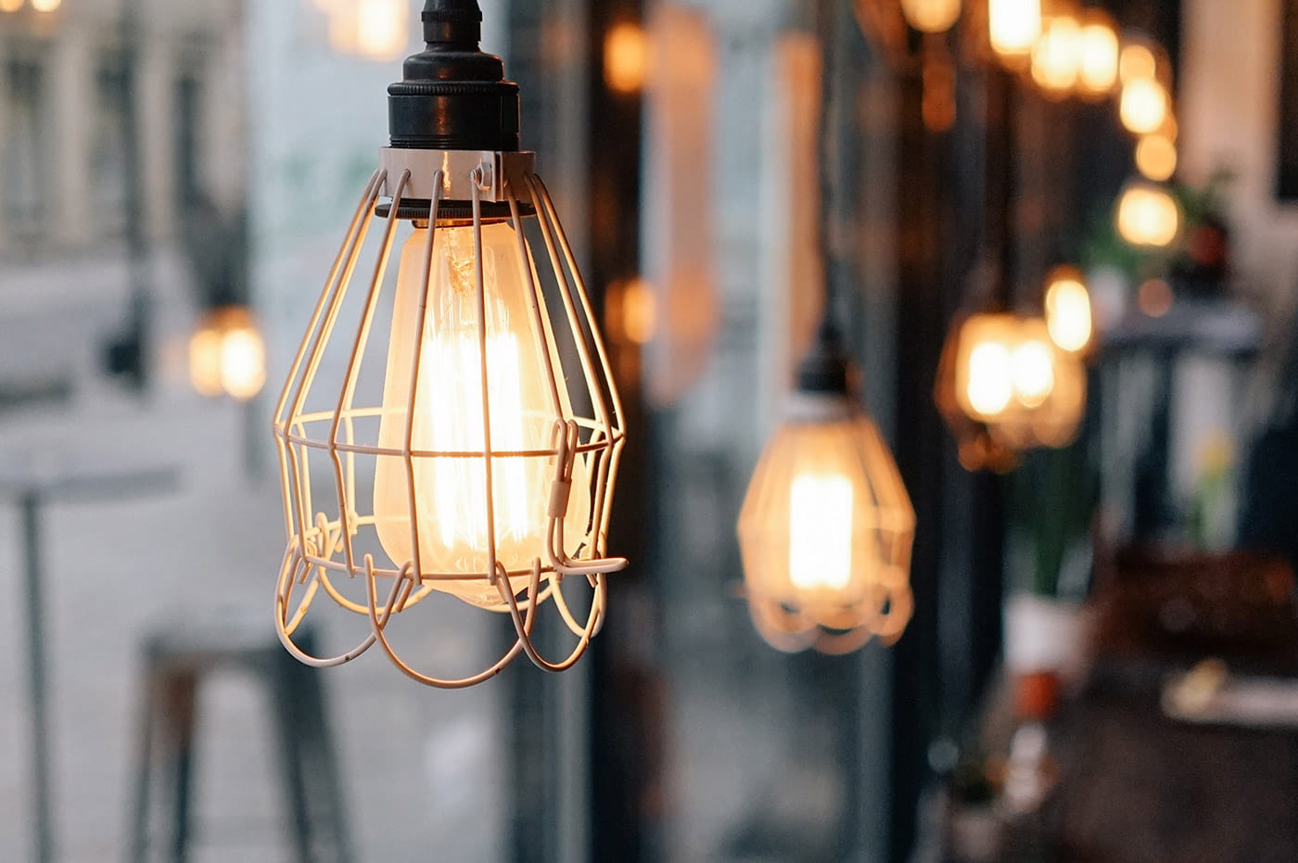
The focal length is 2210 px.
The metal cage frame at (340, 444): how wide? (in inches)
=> roughly 4.8 inches
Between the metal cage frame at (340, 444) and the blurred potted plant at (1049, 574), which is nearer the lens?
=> The metal cage frame, it seems.
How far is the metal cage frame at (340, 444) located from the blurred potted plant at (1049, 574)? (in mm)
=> It's about 2296 millimetres.
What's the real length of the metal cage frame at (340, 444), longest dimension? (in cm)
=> Probably 18.6 centimetres.
